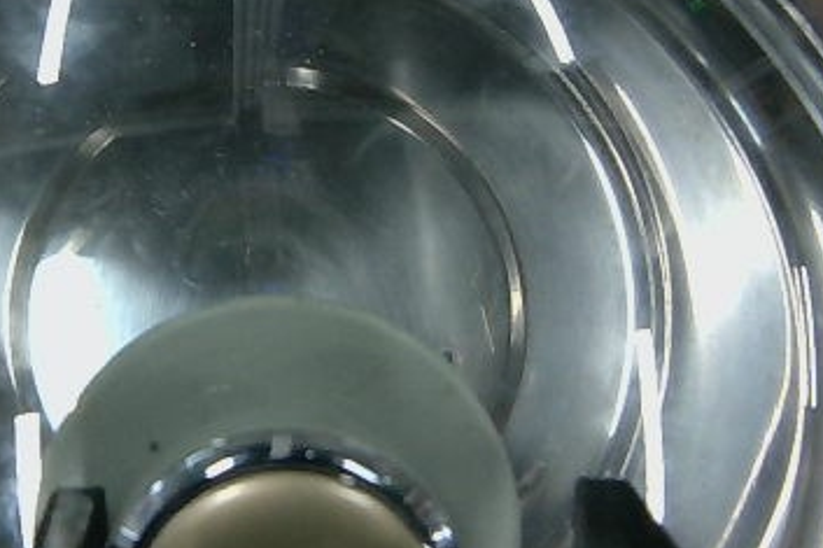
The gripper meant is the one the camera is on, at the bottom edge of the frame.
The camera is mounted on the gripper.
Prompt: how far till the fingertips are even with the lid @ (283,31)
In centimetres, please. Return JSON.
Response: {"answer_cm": 11.5}

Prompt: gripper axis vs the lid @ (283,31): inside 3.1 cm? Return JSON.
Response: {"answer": false}

